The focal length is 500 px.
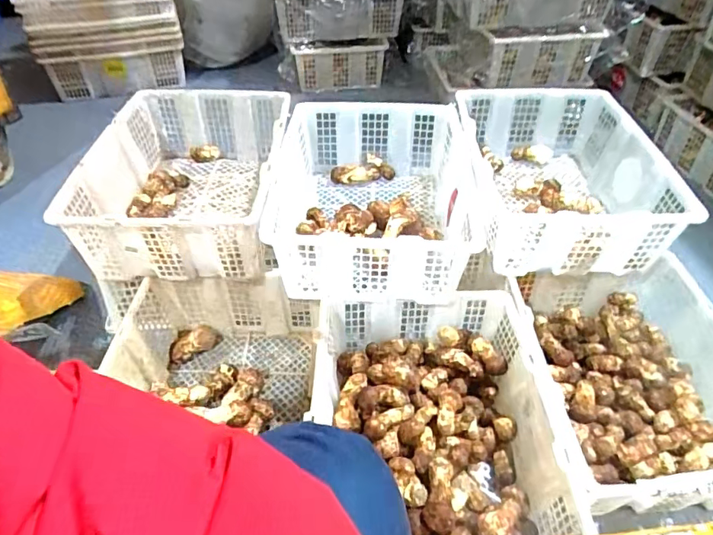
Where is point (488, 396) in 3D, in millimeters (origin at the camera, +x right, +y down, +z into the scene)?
(238, 232, 891)

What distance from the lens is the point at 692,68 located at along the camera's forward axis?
1455 mm

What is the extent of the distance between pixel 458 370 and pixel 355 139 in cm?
57.2

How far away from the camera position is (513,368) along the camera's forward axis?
864 mm

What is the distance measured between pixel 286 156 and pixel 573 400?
2.314ft

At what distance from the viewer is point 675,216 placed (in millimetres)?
822

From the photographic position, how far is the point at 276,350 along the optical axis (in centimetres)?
101.4

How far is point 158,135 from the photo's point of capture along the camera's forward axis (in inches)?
47.07

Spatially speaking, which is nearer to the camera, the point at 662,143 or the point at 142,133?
the point at 142,133

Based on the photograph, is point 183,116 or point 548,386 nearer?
point 548,386

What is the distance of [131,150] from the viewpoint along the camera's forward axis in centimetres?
105.7

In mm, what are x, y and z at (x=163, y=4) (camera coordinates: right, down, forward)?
(-644, -878, 1653)

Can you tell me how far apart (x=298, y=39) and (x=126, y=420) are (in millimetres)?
1710

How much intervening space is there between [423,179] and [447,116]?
0.15 metres

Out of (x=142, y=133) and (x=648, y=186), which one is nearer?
(x=648, y=186)

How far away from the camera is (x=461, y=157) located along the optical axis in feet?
3.44

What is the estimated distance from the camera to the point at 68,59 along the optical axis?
1711 mm

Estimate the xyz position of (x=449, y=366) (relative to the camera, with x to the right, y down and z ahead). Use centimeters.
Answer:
(17.0, 18.3, 91.2)

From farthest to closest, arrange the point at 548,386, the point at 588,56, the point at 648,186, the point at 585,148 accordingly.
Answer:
the point at 588,56 → the point at 585,148 → the point at 648,186 → the point at 548,386

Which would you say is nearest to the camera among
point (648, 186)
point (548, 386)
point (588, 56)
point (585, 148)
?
point (548, 386)

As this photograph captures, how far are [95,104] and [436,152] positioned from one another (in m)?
1.31

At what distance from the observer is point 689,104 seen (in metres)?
1.45

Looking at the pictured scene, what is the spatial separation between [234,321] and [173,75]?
49.24 inches
